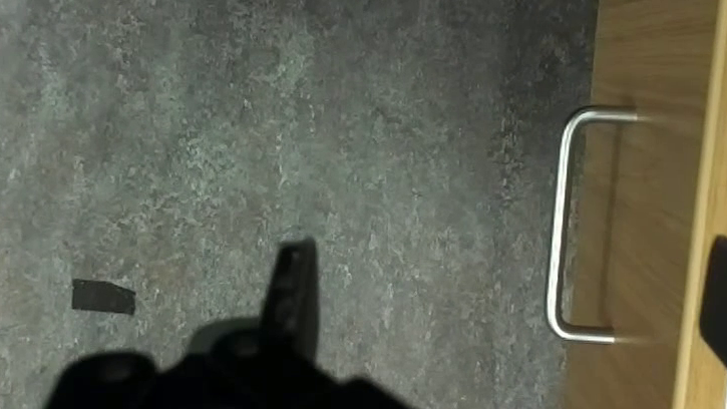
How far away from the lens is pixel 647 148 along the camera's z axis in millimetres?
285

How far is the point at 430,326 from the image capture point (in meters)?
1.146

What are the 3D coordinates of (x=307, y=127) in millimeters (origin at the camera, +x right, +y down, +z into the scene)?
(-84, -115, 1100)

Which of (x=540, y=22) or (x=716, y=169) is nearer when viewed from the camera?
(x=716, y=169)

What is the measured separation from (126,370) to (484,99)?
100.7cm

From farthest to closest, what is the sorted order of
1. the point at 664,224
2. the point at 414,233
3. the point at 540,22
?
the point at 414,233, the point at 540,22, the point at 664,224

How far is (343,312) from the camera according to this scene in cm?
115.1

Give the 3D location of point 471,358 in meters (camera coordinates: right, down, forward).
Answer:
(0.168, 0.239, 1.152)

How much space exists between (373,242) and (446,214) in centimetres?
11.9

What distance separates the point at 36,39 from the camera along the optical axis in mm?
1097

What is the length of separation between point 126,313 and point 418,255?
47.1cm

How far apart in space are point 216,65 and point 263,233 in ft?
0.863

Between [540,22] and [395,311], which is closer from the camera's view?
[540,22]

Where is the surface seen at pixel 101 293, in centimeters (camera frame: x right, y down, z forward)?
(-41.3, 14.0, 116.9)

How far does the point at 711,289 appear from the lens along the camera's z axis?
0.157 meters

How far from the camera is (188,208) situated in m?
1.134

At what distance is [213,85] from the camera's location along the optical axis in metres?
1.096

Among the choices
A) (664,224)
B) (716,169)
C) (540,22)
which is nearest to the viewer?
(716,169)

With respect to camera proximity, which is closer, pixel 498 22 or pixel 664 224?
pixel 664 224

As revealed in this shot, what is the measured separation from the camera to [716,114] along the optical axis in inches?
9.60

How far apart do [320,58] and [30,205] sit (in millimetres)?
507

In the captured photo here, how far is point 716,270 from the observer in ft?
0.507

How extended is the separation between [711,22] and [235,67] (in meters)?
0.910
